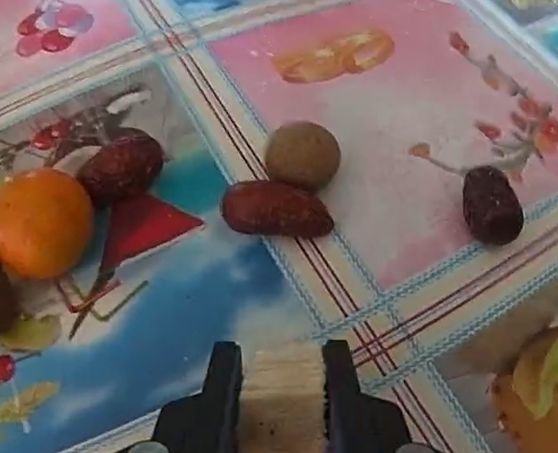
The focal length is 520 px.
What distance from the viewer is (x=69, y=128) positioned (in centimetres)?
18.1

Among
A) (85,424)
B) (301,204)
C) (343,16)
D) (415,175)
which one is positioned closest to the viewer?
(85,424)

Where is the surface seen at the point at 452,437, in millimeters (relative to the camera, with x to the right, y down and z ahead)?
(45, 54, 122)

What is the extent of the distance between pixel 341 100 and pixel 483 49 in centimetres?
7.7

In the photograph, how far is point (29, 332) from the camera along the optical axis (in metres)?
0.137

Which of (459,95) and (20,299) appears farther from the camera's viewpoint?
(459,95)

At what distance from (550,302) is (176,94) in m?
0.149

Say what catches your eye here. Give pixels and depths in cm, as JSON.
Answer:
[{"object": "greenish-brown round fruit", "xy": [301, 156], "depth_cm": 15.2}, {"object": "pale tan chunk", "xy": [280, 406], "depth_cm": 10.7}]

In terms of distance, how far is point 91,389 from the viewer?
12.9cm

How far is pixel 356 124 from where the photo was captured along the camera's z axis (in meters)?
0.181

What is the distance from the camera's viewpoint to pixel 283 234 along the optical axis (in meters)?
0.151

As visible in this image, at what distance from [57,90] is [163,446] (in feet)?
0.534

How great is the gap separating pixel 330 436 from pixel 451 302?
0.213 feet

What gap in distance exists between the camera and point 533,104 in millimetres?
190

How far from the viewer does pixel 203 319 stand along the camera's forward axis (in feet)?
0.462

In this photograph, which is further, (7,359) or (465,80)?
(465,80)

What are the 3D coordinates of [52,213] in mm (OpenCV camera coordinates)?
(-62, -4, 133)

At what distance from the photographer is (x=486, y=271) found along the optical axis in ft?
0.487
